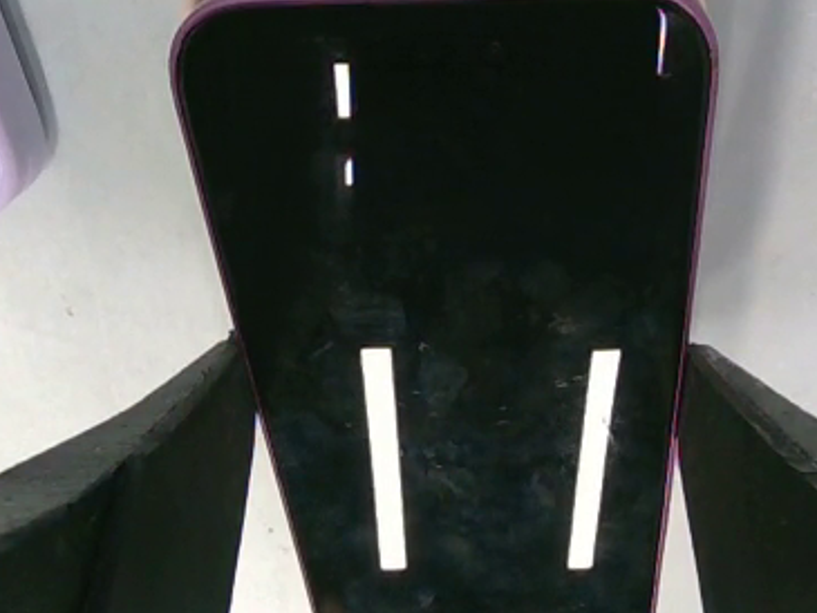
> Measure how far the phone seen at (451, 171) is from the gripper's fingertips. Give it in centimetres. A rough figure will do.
Approximately 4 cm.
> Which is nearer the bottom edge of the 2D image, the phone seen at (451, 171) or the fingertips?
The fingertips.
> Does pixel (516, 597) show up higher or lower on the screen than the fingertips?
Lower.
